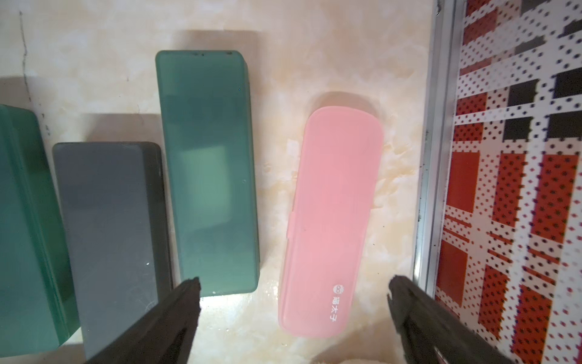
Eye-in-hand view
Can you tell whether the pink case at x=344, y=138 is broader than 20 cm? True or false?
False

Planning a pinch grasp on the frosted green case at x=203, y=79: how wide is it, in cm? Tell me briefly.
Looks like 7.1 cm.

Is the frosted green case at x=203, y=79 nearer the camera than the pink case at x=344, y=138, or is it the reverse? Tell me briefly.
That's the frosted green case.

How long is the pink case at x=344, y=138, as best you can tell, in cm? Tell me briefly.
23.5 cm or so.

